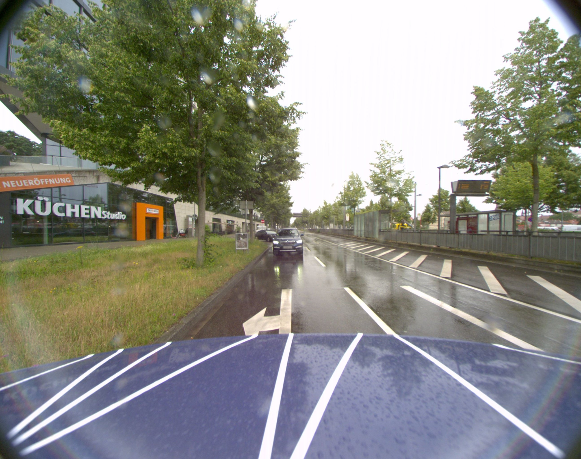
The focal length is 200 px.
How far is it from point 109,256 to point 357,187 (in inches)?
979

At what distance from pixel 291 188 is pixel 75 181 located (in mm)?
26340

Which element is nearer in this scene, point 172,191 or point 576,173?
point 172,191

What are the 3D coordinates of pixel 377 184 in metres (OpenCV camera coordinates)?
(7.17, -3.97, 17.03)

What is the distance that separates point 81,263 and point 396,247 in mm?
16841

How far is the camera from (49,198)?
13.8 meters

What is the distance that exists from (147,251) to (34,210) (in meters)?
9.69

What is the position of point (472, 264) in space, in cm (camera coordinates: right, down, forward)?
(736, 133, 832)

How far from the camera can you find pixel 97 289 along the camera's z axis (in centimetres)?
483

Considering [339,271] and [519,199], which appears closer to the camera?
[339,271]

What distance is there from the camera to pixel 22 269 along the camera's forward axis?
6466 millimetres

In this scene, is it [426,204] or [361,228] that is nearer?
[361,228]

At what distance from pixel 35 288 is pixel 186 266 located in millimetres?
3516

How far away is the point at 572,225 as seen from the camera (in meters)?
50.2

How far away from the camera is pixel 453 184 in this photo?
409 inches

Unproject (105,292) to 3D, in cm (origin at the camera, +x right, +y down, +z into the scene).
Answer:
(-374, 121, 409)

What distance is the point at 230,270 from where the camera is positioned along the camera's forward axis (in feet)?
23.3

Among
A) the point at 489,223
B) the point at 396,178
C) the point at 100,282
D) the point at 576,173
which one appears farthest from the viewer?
the point at 576,173

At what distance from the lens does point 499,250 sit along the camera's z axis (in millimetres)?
7912

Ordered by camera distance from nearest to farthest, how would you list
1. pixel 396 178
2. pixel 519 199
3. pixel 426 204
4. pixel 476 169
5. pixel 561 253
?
pixel 561 253
pixel 476 169
pixel 396 178
pixel 519 199
pixel 426 204

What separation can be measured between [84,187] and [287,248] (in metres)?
17.2

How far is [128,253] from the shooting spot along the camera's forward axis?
33.0 ft

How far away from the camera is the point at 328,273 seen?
7571 millimetres
